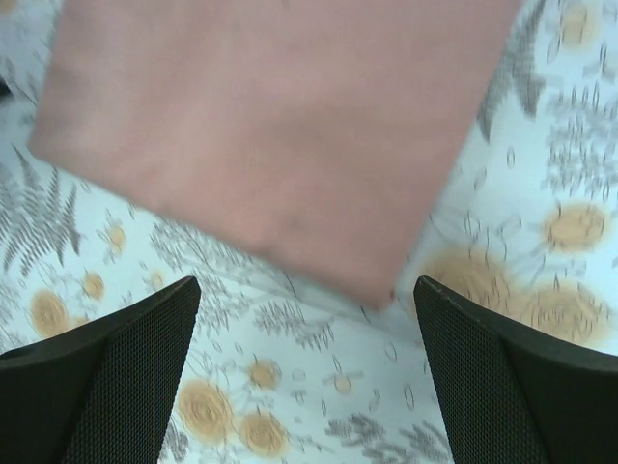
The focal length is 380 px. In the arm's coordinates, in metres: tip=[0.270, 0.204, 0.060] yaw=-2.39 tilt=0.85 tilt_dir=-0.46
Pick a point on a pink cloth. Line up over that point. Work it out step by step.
Pink cloth: pixel (293, 128)
Where the gripper would land: (327, 273)
Offset right in the picture ≈ -0.019 m
Offset up in the picture ≈ 0.067 m
Picture right, in the arm's axes = (cos(yaw), sin(yaw)) = (cos(-2.39), sin(-2.39)) = (-0.731, -0.683)
Picture up, in the arm's axes = (-sin(yaw), cos(yaw)) = (0.683, -0.731)
Move = offset right × picture right + offset up × picture up = -0.019 × (-0.731, -0.683) + 0.067 × (0.683, -0.731) = (0.060, -0.036) m
New position = tip + move = (0.270, 0.204) + (0.060, -0.036) = (0.330, 0.168) m
Length of the move = √(0.060² + (-0.036)²) = 0.070 m
Lined up before moving (within 0.02 m)? 0.070 ≥ 0.02, so no
